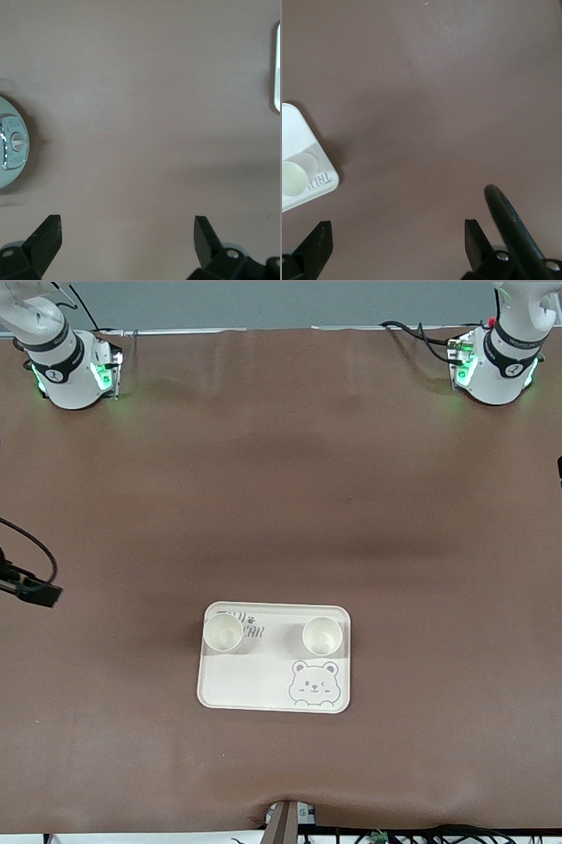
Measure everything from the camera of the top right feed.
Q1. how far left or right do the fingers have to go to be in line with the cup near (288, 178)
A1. left: 231 millimeters

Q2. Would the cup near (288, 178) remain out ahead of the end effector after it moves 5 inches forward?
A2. yep

